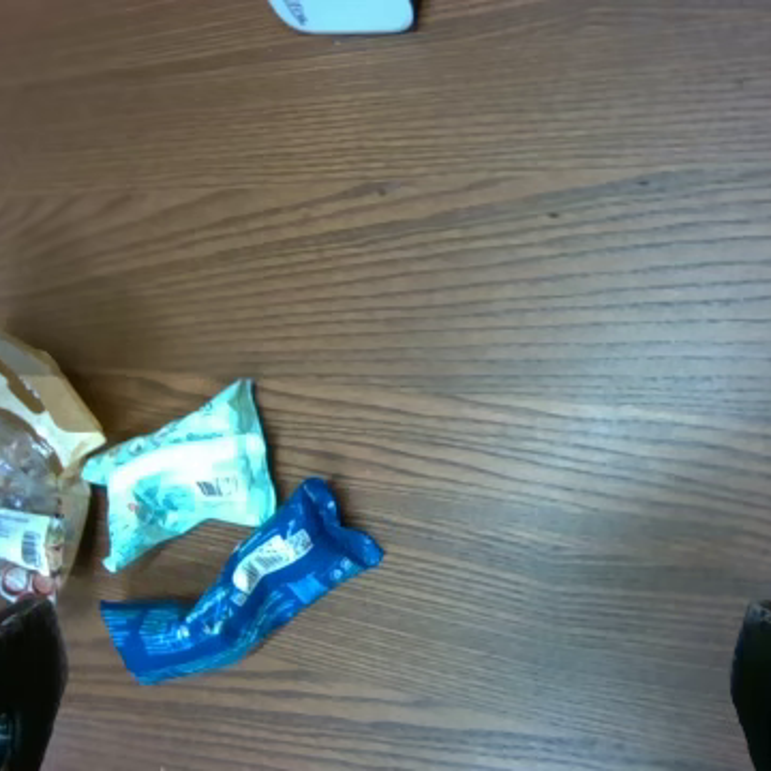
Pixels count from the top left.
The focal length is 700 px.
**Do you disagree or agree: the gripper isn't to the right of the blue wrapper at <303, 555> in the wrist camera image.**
disagree

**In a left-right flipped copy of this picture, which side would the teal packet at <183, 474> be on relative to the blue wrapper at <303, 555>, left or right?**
right

